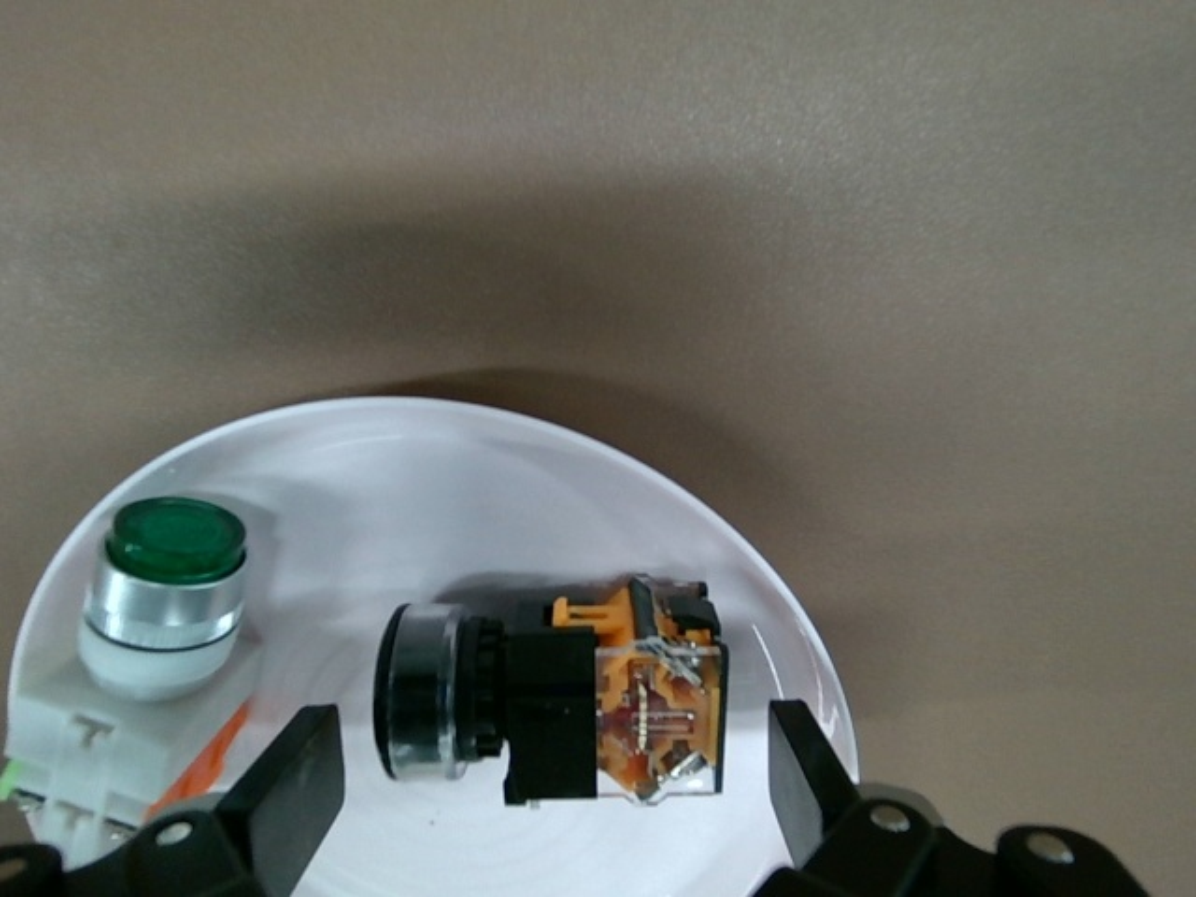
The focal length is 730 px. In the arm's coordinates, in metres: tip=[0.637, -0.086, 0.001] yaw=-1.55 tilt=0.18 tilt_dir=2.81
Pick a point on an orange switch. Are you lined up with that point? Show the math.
Orange switch: at (552, 701)
Going straight down, the gripper lands at: (554, 714)
Gap right in the picture ≈ 0.002 m
Gap up in the picture ≈ 0.016 m
Picture right, in the arm's axes = (cos(yaw), sin(yaw)) = (cos(-1.55), sin(-1.55)) = (0.021, -1.000)
Picture up, in the arm's axes = (-sin(yaw), cos(yaw)) = (1.000, 0.021)
Move = gap right × picture right + gap up × picture up = 0.002 × (0.021, -1.000) + 0.016 × (1.000, 0.021) = (0.016, -0.002) m
Target = tip + move = (0.637, -0.086) + (0.016, -0.002) = (0.653, -0.088) m
Length of the move = √(0.016² + (-0.002)²) = 0.016 m
Lined up (within 0.02 m)? 0.016 < 0.02, so yes
